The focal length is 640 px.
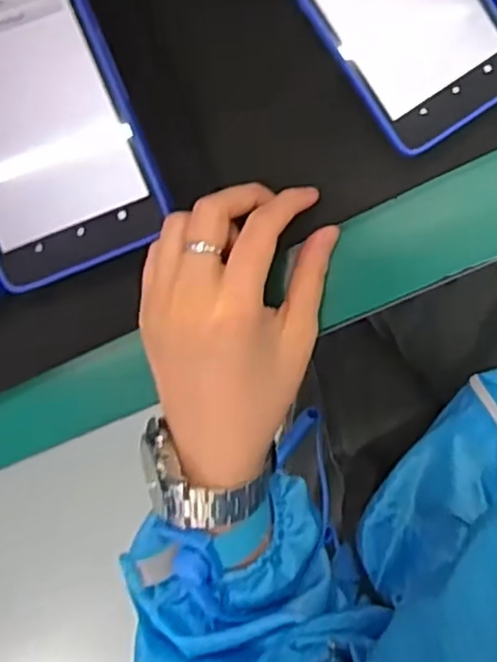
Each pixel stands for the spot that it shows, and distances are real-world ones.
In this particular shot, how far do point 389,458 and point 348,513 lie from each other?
0.137ft

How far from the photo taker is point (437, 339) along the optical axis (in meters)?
0.488

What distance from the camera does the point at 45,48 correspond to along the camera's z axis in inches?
11.53

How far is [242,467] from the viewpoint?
0.322m

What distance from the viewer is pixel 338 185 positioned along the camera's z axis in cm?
31.3

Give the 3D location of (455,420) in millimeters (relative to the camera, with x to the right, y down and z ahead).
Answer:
(134, 55, 422)

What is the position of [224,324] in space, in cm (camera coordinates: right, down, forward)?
(-0.8, -0.5, 28.0)

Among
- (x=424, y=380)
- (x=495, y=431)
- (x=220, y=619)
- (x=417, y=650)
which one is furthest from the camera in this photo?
(x=424, y=380)

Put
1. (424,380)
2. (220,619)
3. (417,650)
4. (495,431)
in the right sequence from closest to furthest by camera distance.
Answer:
(417,650)
(220,619)
(495,431)
(424,380)

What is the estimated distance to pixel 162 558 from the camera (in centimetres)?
34.4

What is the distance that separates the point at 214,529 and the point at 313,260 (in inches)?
4.98

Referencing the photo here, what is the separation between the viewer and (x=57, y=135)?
303mm

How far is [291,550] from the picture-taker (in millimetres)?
363

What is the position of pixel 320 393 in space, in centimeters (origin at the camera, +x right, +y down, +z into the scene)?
(5.9, 4.4, 52.7)

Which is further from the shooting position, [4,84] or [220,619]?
[220,619]

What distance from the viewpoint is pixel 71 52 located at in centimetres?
29.2

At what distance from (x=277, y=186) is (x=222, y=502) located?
0.144m

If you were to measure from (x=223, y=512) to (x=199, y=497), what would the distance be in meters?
0.013

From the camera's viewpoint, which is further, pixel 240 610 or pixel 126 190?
pixel 240 610

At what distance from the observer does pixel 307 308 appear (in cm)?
31.5

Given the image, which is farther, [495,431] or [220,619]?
[495,431]

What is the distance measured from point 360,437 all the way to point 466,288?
0.445 feet

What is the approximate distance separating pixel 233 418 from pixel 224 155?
0.122 metres
